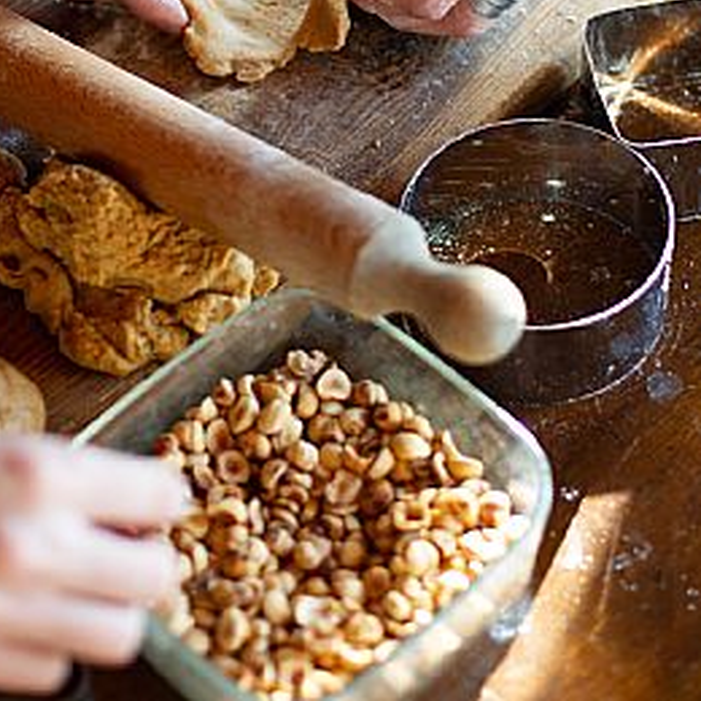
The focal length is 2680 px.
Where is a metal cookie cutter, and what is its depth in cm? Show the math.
Location: (556, 249)
Edge pixels: (492, 125), (621, 378)
Size in the image = √((621 − 492)² + (378 − 125)²) = 284 px
Physical size ≈ 10.8 cm
Depth = focal length × physical size ÷ size in the image = 2680 × 10.8 ÷ 284 = 101.9 cm
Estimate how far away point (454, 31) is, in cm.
109.3
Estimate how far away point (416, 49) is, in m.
1.111
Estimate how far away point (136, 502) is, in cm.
80.9
